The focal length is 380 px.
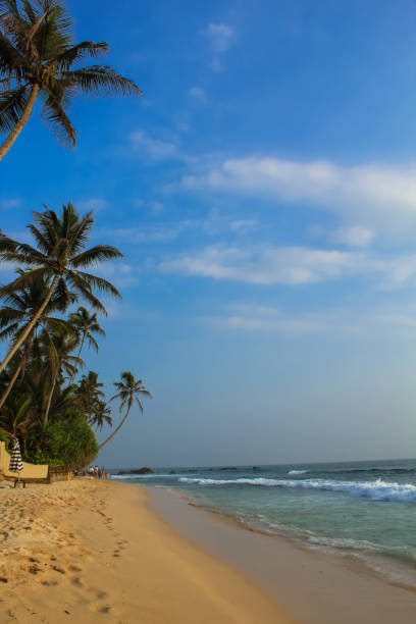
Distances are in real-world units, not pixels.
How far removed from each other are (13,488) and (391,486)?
20230 mm

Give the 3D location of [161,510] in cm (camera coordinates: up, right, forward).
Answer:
(-783, -183, 1498)

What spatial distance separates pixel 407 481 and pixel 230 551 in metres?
30.3

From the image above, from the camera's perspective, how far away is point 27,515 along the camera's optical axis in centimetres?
770

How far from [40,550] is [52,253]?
13.3 meters

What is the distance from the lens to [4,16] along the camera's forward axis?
332 inches

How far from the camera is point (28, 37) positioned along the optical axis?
8383 mm

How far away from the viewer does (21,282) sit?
1539 cm

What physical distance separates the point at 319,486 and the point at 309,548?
21.6 m

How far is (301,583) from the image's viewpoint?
5668 mm

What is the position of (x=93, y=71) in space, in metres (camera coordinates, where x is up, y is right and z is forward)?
(6.90, -3.30, 10.91)

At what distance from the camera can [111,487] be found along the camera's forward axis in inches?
1025

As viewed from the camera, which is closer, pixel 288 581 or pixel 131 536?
pixel 288 581

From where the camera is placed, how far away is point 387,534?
957 cm

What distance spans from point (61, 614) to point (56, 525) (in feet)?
14.2

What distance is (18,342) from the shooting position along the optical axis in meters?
15.1

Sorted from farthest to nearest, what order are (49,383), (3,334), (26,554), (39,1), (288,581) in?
1. (49,383)
2. (3,334)
3. (39,1)
4. (288,581)
5. (26,554)

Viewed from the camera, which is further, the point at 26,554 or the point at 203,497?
the point at 203,497

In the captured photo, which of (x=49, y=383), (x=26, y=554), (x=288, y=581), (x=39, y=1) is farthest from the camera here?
(x=49, y=383)

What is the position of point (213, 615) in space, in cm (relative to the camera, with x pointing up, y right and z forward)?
(-325, 6, 406)

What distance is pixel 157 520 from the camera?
11797 millimetres

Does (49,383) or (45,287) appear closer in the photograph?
(45,287)

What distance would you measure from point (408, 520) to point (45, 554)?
11.2 metres
